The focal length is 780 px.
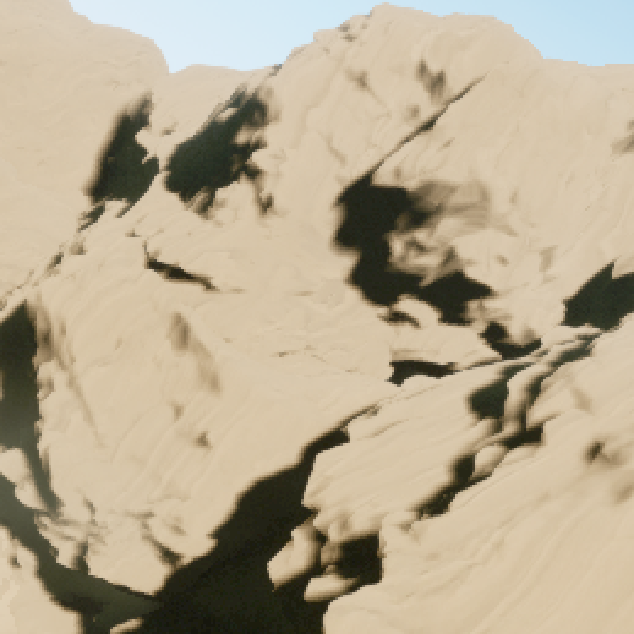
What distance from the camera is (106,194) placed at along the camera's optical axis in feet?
231

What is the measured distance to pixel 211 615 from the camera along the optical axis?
3729cm

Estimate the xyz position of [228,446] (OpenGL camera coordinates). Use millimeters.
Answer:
(-4292, -6465, -41475)

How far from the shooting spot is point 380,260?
49.4m

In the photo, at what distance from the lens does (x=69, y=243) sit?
52978 millimetres

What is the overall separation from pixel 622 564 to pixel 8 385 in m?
38.6

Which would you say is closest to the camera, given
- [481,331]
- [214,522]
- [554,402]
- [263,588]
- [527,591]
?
[527,591]

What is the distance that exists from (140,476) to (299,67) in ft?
78.7

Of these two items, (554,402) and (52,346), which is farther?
(52,346)

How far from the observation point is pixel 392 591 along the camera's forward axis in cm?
2668

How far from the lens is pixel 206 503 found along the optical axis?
1626 inches

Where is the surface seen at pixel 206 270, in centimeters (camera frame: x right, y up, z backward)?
(-604, 281, -4527)

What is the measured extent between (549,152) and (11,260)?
1491 inches

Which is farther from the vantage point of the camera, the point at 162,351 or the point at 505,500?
the point at 162,351

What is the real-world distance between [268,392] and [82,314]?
37.7 ft

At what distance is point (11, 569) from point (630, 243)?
43807 mm

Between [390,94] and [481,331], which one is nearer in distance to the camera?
[390,94]

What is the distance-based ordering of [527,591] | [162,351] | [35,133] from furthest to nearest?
1. [35,133]
2. [162,351]
3. [527,591]

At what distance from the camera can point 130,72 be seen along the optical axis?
2925 inches

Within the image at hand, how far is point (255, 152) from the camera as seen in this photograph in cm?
4523

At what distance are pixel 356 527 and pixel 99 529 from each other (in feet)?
59.8

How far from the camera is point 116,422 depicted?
44.3m

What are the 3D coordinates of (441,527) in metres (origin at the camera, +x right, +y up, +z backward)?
(4.76, -7.70, -29.43)
